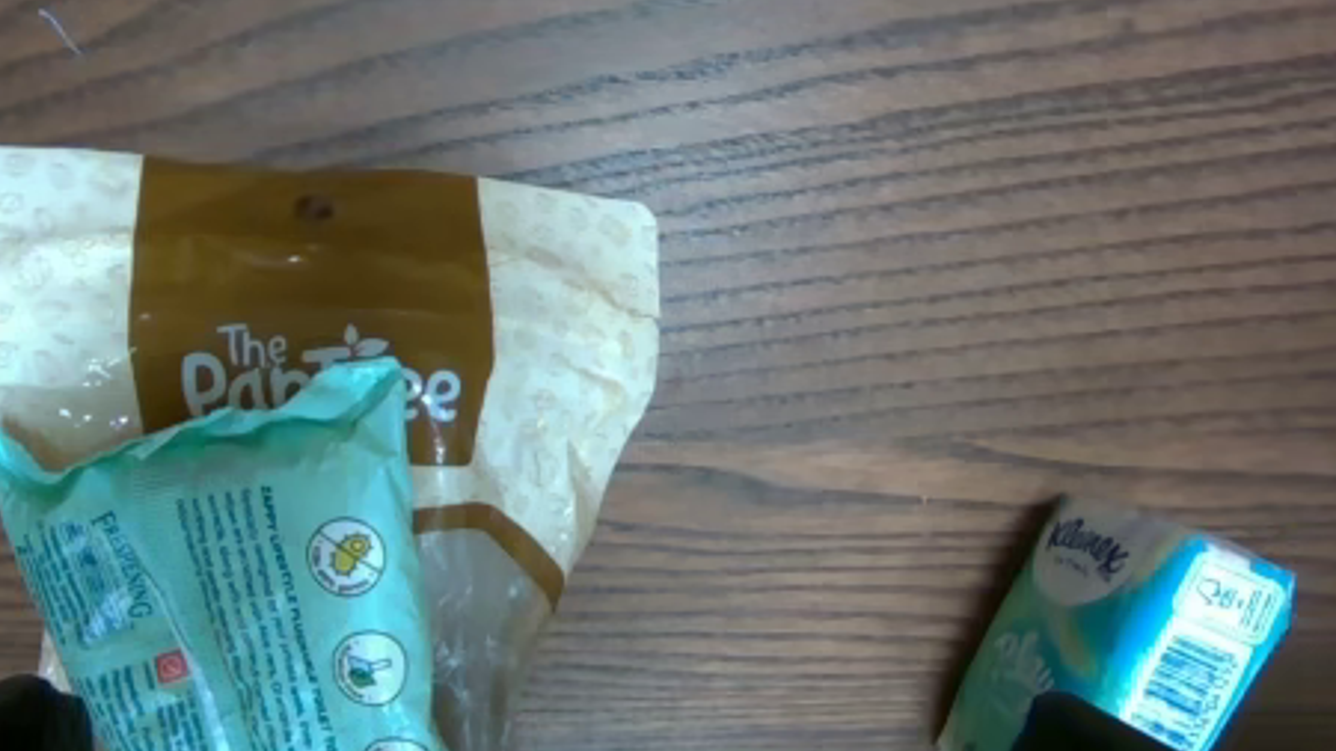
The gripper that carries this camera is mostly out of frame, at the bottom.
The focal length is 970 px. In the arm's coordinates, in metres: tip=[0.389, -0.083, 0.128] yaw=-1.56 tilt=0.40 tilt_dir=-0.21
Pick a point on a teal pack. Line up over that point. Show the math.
Teal pack: pixel (1141, 618)
Where the gripper would land: (489, 527)
Error right in the picture ≈ 0.131 m
Error up in the picture ≈ -0.017 m
Picture right, in the arm's axes = (cos(yaw), sin(yaw)) = (cos(-1.56), sin(-1.56)) = (0.011, -1.000)
Picture up, in the arm's axes = (-sin(yaw), cos(yaw)) = (1.000, 0.011)
Move = error right × picture right + error up × picture up = 0.131 × (0.011, -1.000) + (-0.017) × (1.000, 0.011) = (-0.016, -0.131) m
Target = tip + move = (0.389, -0.083) + (-0.016, -0.131) = (0.373, -0.214) m
Length of the move = √((-0.016)² + (-0.131)²) = 0.132 m
Lined up before moving (within 0.02 m)? 0.132 ≥ 0.02, so no
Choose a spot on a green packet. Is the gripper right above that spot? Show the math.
Green packet: pixel (218, 553)
Where the gripper would land: (489, 527)
Error right in the picture ≈ -0.046 m
Error up in the picture ≈ 0.003 m
Picture right, in the arm's axes = (cos(yaw), sin(yaw)) = (cos(-1.56), sin(-1.56)) = (0.011, -1.000)
Picture up, in the arm's axes = (-sin(yaw), cos(yaw)) = (1.000, 0.011)
Move = error right × picture right + error up × picture up = -0.046 × (0.011, -1.000) + 0.003 × (1.000, 0.011) = (0.002, 0.046) m
Target = tip + move = (0.389, -0.083) + (0.002, 0.046) = (0.391, -0.037) m
Length of the move = √(0.002² + 0.046²) = 0.046 m
Lined up (within 0.02 m)? 0.046 ≥ 0.02, so no
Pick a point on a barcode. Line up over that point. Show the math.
Barcode: pixel (1194, 675)
Where the gripper would land: (489, 527)
Error right in the picture ≈ 0.140 m
Error up in the picture ≈ -0.028 m
Picture right, in the arm's axes = (cos(yaw), sin(yaw)) = (cos(-1.56), sin(-1.56)) = (0.011, -1.000)
Picture up, in the arm's axes = (-sin(yaw), cos(yaw)) = (1.000, 0.011)
Move = error right × picture right + error up × picture up = 0.140 × (0.011, -1.000) + (-0.028) × (1.000, 0.011) = (-0.026, -0.140) m
Target = tip + move = (0.389, -0.083) + (-0.026, -0.140) = (0.363, -0.223) m
Length of the move = √((-0.026)² + (-0.140)²) = 0.142 m
Lined up before moving (within 0.02 m)? 0.142 ≥ 0.02, so no
